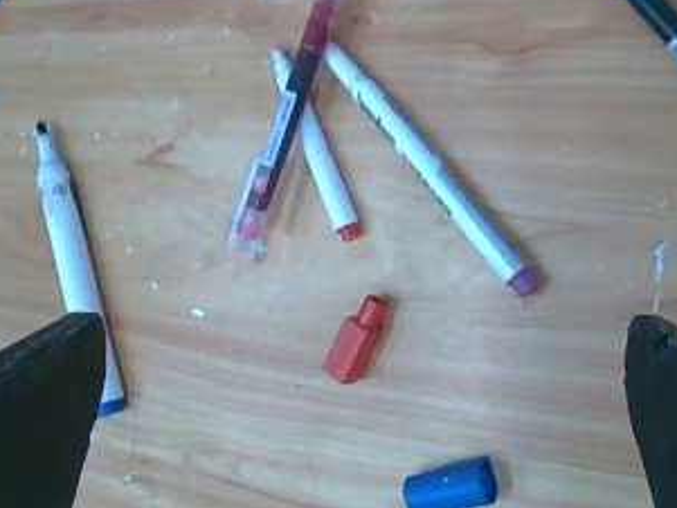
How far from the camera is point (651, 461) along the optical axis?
138 mm

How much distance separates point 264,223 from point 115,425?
0.424 feet

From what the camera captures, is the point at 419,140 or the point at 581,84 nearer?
the point at 581,84

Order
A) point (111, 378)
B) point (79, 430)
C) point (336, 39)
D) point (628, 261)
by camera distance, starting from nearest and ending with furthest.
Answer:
1. point (79, 430)
2. point (628, 261)
3. point (336, 39)
4. point (111, 378)

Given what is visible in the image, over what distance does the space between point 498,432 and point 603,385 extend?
4.2 centimetres

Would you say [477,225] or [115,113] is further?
[115,113]

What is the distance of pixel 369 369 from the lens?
33.9 centimetres

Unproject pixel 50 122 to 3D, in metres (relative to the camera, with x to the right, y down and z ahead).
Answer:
(-0.136, -0.063, 0.417)

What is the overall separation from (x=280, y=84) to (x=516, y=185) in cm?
10.5

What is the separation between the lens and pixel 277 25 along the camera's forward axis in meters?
0.354

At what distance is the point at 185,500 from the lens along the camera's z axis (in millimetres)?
385

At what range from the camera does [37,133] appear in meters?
0.411

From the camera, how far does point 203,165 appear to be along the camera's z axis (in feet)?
1.229

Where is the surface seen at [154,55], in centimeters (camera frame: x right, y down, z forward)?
(-8.1, -8.8, 38.6)

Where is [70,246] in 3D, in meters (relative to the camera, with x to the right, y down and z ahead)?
(-0.120, -0.004, 0.397)

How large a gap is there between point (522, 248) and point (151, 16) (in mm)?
196

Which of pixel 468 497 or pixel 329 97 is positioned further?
pixel 329 97

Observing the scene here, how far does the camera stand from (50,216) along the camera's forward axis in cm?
40.0

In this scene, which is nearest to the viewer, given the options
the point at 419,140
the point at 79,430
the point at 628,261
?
the point at 79,430

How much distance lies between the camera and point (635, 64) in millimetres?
287

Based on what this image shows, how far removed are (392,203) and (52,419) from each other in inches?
8.53

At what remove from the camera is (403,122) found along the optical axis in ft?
1.052

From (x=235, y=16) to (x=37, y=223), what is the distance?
0.144 metres
